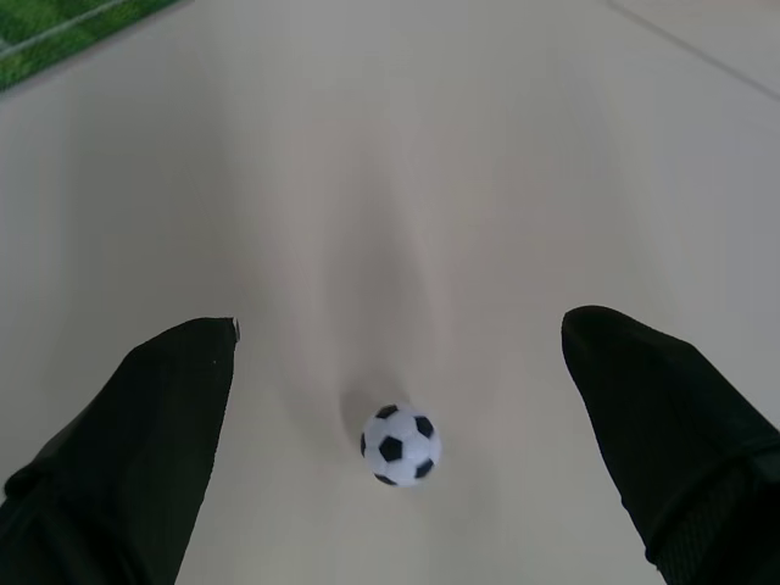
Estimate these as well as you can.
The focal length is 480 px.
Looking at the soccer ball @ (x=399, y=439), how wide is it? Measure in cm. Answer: Around 2.1 cm.
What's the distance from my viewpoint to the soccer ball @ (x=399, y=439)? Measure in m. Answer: Around 0.137 m.
